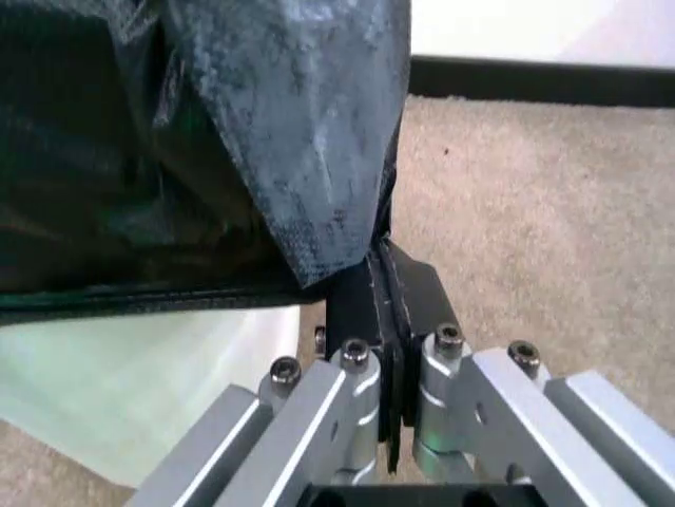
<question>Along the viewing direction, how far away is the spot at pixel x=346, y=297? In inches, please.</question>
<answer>4.3in.</answer>
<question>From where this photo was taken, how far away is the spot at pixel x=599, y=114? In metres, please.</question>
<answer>0.551m.</answer>
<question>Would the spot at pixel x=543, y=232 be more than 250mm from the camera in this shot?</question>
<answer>Yes.</answer>
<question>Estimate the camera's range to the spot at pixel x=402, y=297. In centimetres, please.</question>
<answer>10.5cm.</answer>
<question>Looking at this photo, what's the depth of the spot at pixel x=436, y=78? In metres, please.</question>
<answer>0.543m.</answer>
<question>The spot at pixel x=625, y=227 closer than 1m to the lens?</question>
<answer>Yes.</answer>
